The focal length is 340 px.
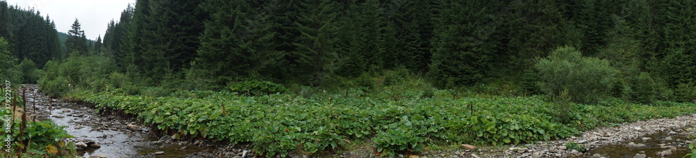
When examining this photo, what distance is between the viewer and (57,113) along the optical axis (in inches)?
617

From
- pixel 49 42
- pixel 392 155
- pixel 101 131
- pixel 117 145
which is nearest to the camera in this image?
pixel 392 155

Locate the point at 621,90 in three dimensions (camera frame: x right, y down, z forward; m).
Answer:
(19.01, 0.82, 23.33)

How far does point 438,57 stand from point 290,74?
12.6 metres

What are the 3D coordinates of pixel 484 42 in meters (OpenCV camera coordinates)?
(11.69, -3.11, 28.89)

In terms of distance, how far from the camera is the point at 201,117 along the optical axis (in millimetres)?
9594

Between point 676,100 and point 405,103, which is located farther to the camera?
point 676,100

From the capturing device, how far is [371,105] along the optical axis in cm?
1270

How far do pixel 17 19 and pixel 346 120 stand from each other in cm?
10364

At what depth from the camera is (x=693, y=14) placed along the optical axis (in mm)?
30297

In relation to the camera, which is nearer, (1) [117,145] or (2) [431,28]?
(1) [117,145]

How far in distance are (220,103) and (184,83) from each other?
1001cm

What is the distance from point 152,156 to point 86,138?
132 inches

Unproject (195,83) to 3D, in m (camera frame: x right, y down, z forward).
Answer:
(-9.01, 0.29, 19.92)

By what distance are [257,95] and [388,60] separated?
20.4 m

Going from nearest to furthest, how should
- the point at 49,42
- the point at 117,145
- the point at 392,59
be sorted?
the point at 117,145 < the point at 392,59 < the point at 49,42

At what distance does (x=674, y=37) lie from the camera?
100.0ft

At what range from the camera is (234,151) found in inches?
333

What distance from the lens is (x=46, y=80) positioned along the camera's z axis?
3159 centimetres

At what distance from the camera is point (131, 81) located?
26.6m

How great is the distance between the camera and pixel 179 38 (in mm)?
28531

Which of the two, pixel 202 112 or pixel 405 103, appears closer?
pixel 202 112

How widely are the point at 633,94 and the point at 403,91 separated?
15.2 m
